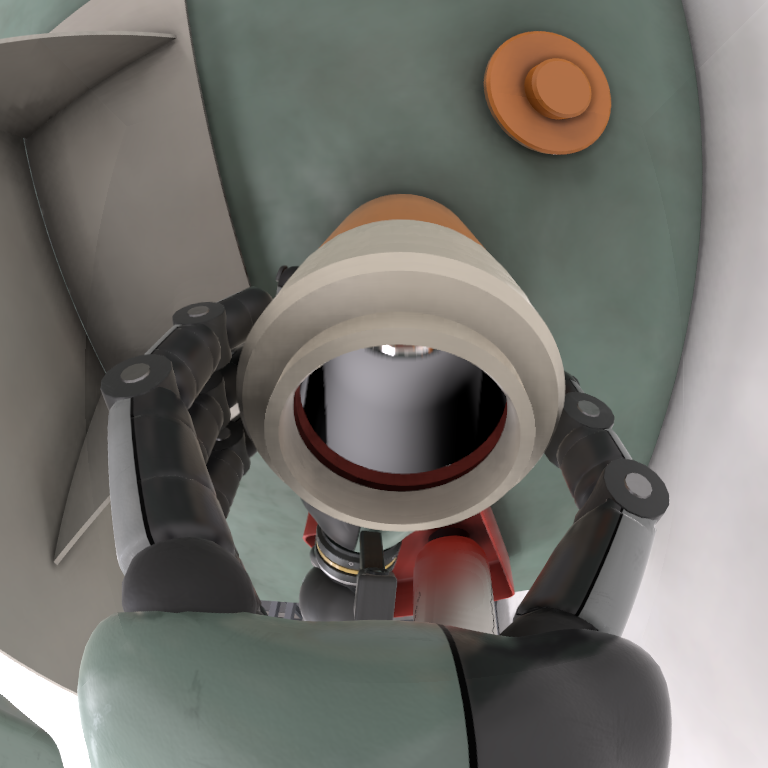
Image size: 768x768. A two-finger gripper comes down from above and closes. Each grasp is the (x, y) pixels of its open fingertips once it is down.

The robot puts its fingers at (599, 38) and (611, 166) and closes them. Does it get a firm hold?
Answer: No

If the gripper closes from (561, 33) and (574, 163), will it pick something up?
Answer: Yes

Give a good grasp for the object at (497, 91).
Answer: [[509, 33], [574, 157]]

